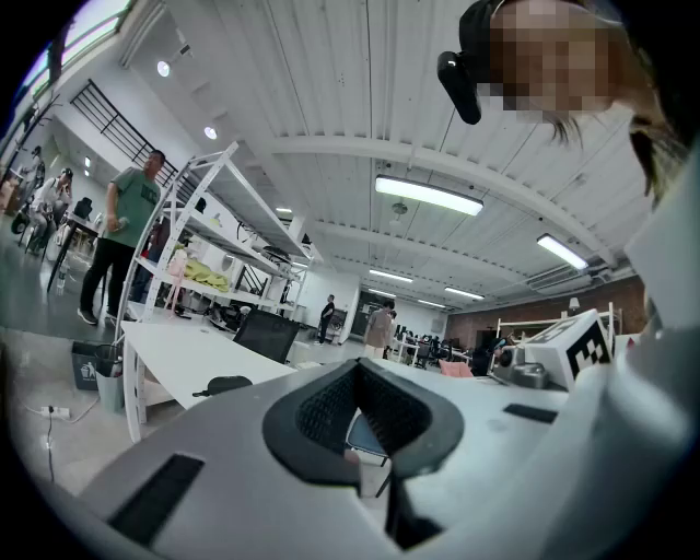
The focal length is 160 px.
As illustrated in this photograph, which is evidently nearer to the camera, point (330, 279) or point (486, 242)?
point (486, 242)

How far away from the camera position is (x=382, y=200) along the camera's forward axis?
2.376 m

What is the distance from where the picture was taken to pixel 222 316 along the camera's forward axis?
1.430 m

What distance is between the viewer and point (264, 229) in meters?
1.873

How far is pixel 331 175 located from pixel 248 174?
407.5cm

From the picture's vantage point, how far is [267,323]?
1.277 meters

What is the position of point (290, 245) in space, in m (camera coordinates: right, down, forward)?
(-0.867, -0.481, 2.222)

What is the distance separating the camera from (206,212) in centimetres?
339.0

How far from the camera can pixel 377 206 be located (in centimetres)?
253.7

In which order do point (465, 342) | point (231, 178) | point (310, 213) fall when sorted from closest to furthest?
point (231, 178) < point (310, 213) < point (465, 342)

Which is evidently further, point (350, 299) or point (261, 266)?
point (350, 299)

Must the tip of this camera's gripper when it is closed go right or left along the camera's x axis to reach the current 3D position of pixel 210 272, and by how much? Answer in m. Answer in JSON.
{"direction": "left", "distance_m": 1.143}

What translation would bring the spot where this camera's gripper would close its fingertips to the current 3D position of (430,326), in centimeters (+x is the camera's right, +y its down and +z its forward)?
(275.8, 160.5, 530.8)

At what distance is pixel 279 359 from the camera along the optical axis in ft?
3.625

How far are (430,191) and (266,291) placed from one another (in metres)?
2.729

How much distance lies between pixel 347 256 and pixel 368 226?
1901 mm

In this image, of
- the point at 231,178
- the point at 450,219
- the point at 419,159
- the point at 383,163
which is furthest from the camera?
the point at 450,219

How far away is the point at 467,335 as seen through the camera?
4.952 m

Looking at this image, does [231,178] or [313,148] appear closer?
[231,178]

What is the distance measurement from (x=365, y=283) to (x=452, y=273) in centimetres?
273.6

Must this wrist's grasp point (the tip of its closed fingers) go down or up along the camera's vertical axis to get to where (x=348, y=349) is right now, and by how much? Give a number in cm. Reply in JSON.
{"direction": "down", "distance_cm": 231.0}

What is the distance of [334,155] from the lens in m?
1.786

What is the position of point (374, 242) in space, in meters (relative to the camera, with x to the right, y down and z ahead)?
(0.461, -0.768, 3.319)

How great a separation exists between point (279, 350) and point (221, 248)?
1323mm

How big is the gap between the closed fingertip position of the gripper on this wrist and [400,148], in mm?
1949

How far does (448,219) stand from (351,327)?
474.9 centimetres

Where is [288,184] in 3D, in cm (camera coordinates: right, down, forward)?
(-97.9, -146.6, 224.1)
